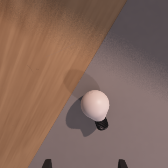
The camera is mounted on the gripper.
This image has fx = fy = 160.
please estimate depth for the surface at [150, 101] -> 0.189 m
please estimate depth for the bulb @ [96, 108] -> 0.158 m
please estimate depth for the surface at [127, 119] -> 0.201 m
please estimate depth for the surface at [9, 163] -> 0.237 m
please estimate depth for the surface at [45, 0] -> 0.142 m
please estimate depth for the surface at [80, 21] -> 0.150 m
